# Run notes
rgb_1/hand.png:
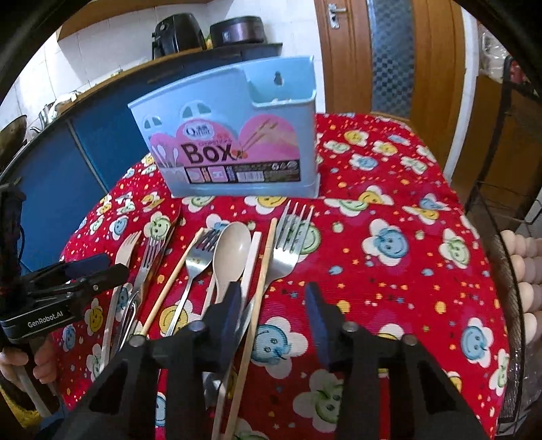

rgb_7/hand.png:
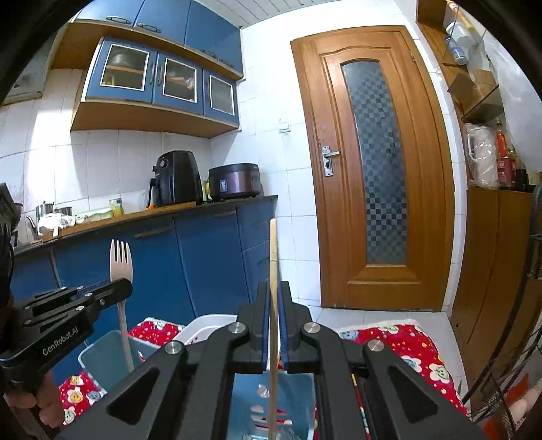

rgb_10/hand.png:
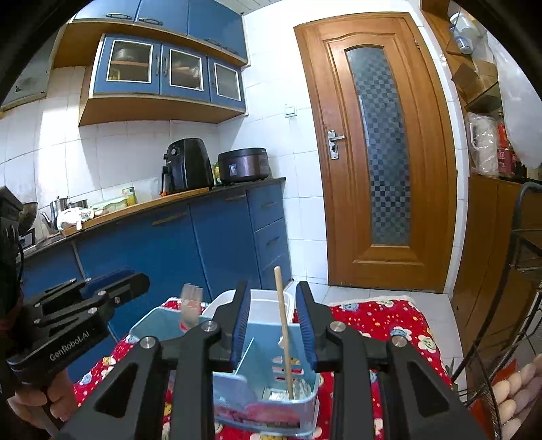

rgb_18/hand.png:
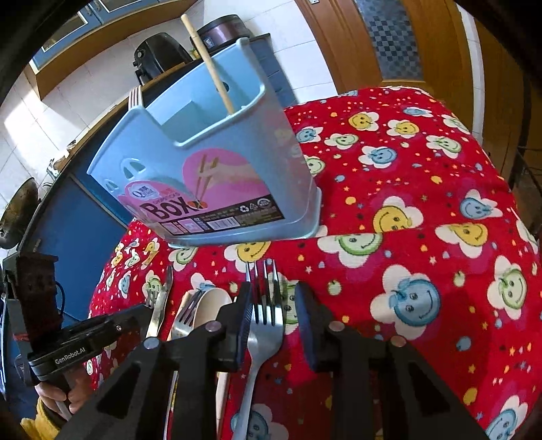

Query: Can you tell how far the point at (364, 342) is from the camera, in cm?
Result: 6.3 cm
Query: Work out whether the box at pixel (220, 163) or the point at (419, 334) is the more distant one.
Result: the box at pixel (220, 163)
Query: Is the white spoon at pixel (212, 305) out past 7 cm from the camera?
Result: yes
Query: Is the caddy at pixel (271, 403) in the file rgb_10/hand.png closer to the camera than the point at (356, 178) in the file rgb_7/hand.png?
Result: yes
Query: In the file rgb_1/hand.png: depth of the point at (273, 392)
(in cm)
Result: 9.7 cm
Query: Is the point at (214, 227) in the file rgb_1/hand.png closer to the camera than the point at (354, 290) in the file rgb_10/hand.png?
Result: yes
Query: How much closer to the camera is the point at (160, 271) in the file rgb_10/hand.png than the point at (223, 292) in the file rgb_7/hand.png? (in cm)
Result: 28.8 cm
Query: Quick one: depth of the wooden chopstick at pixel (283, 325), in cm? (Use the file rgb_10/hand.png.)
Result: 17.0 cm
